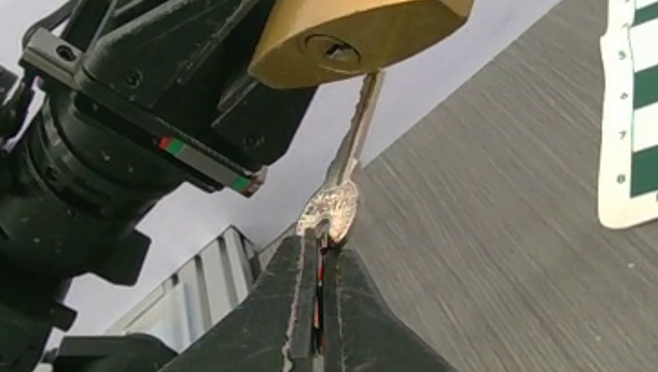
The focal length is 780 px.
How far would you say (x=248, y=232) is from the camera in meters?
0.75

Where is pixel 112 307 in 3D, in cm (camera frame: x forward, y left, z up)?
(75.3, 20.7, -11.7)

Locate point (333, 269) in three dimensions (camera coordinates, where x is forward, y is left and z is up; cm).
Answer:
(12.8, -0.1, -1.4)

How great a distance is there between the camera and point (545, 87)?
0.57 metres

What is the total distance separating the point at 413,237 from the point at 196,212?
0.26 meters

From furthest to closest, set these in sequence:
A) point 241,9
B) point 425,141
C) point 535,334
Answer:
1. point 425,141
2. point 535,334
3. point 241,9

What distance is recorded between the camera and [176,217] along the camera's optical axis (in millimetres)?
732

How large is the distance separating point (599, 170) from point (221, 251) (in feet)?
1.22

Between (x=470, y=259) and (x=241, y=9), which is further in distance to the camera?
(x=470, y=259)

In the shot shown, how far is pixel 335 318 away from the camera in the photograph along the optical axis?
0.342 feet

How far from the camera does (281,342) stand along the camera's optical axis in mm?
95

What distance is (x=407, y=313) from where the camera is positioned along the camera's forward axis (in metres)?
0.51

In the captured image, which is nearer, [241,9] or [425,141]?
[241,9]

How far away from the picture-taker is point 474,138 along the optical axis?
23.13 inches

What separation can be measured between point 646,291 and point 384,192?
0.26m

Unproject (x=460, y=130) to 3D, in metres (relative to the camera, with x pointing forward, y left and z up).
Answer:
(0.604, -0.101, 0.043)

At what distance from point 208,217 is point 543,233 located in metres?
0.36

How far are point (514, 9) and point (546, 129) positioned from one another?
0.687 ft

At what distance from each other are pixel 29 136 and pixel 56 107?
0.03 metres

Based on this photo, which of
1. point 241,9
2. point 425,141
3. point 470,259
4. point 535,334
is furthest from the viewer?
point 425,141

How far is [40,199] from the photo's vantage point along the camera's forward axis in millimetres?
283

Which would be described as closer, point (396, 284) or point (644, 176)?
point (644, 176)

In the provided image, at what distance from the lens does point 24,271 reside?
31.5cm
